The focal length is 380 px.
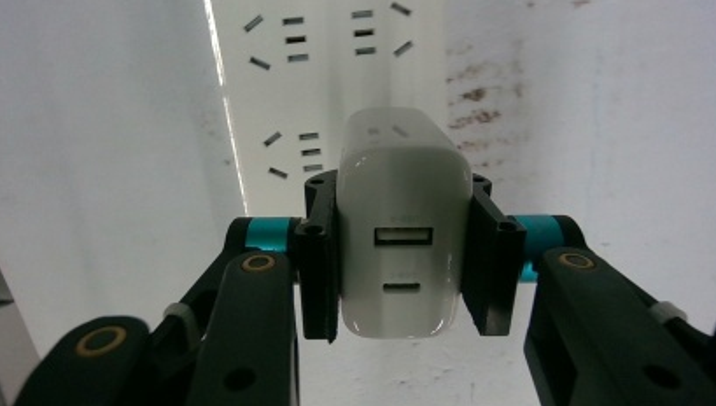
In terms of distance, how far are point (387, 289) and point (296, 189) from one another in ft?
0.239

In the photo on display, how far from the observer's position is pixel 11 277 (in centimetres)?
18.8

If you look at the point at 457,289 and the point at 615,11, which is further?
the point at 615,11

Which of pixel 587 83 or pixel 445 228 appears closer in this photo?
pixel 445 228

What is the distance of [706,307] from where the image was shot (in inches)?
8.88

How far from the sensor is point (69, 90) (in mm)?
164

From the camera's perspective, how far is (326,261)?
8.1 centimetres

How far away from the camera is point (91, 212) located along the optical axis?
18.1cm

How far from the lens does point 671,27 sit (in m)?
0.174

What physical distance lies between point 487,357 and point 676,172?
0.143 m

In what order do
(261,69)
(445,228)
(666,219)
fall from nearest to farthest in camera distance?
(445,228), (261,69), (666,219)

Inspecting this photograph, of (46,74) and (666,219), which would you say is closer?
(46,74)

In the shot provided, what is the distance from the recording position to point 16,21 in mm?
155

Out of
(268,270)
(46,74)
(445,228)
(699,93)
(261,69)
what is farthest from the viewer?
(699,93)

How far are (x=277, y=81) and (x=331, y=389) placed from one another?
0.176 meters

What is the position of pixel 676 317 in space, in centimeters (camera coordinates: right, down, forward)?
(5.5, 2.0, 6.6)

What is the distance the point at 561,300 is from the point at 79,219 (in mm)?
206

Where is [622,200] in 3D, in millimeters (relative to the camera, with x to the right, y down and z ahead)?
(139, -1, 200)

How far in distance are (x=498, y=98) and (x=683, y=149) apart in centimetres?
10.4

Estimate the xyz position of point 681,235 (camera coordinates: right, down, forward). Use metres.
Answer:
(0.178, 0.018, 0.209)

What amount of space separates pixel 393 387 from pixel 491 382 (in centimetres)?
6.0

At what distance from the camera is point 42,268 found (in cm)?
18.8

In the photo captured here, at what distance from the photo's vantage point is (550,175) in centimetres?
19.2
